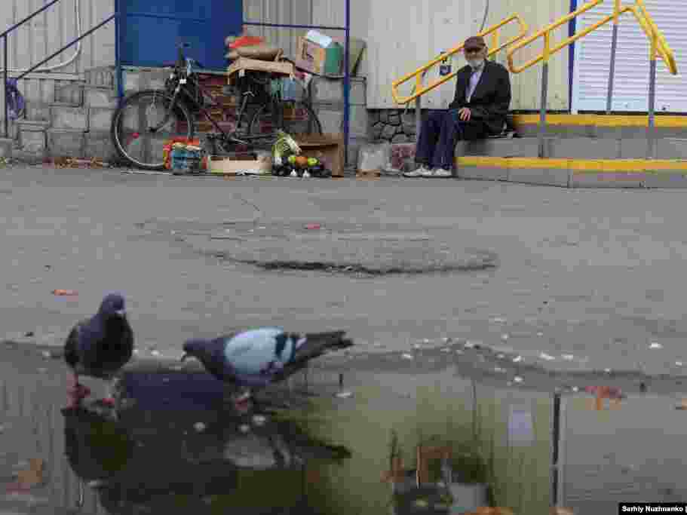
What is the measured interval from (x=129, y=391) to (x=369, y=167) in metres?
9.18

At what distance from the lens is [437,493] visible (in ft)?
9.09

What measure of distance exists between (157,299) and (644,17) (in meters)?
7.42

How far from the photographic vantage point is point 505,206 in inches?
333

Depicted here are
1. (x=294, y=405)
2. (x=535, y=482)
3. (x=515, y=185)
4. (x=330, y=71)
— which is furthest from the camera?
(x=330, y=71)

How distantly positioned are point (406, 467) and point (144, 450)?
77 centimetres

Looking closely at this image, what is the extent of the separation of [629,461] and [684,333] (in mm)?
1571

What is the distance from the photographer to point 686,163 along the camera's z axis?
10.5 m

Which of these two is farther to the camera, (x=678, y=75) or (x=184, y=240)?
(x=678, y=75)

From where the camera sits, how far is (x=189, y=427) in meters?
3.20

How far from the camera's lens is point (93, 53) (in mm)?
12598

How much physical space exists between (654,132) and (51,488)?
10188 mm

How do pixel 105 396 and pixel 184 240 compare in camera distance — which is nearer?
pixel 105 396

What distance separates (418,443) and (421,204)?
18.0 ft

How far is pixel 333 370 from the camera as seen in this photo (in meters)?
3.89

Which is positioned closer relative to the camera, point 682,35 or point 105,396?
point 105,396

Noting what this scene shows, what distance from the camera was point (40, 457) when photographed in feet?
9.51

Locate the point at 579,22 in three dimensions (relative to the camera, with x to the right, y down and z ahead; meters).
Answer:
(2.84, -2.83, 12.25)

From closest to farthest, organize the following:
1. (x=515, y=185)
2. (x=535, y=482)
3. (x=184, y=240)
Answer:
(x=535, y=482)
(x=184, y=240)
(x=515, y=185)

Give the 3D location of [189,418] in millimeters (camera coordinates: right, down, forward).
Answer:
(-497, 522, 3278)

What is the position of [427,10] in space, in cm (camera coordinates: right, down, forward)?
(107, -313, 1291)

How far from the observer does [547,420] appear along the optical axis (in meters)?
3.42

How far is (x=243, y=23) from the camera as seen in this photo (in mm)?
12432
